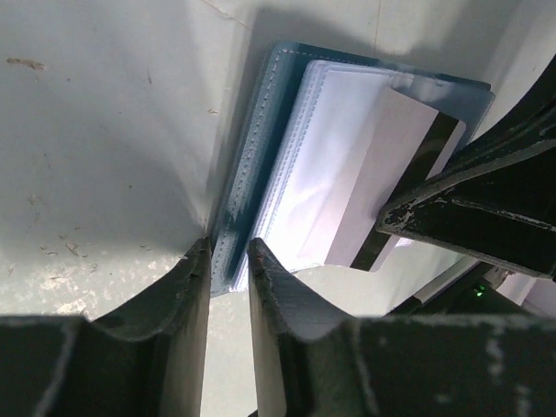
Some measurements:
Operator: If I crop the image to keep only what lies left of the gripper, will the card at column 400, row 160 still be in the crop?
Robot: no
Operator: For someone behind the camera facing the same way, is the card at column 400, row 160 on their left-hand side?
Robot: no
